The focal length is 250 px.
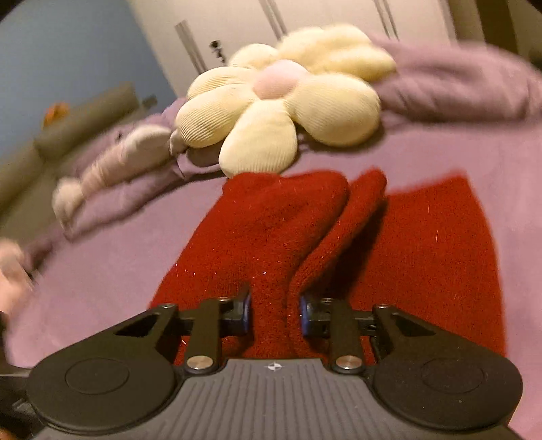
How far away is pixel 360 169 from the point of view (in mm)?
371

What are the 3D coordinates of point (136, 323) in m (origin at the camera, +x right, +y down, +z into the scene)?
(-0.048, 0.033, 0.074)

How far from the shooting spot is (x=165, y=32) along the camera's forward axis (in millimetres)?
1638

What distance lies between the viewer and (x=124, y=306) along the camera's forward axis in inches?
13.22

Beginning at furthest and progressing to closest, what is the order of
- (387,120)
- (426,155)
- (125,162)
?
(125,162) → (387,120) → (426,155)

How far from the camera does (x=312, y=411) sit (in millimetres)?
41

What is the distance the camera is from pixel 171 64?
1.885 meters

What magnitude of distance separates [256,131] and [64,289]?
2.015ft

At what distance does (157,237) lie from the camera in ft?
1.521

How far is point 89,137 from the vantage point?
1.206 meters

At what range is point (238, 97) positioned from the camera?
52.1 cm

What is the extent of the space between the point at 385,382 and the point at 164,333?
6.5 cm

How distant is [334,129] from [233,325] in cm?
40.0

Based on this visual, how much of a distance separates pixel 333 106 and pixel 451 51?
326mm

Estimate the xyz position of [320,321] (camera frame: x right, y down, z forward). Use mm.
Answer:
(18, 35, 91)

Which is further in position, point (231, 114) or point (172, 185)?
point (172, 185)

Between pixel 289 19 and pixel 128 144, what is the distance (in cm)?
164.0

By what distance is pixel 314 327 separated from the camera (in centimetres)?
9.2

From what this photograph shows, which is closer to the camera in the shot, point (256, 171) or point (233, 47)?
point (256, 171)

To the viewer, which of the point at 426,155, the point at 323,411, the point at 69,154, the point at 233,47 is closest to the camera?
the point at 323,411

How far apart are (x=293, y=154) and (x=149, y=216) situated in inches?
14.62

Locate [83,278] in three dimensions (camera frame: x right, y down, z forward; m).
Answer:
(-0.457, 0.118, 0.469)

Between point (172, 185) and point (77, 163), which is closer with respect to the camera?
point (172, 185)
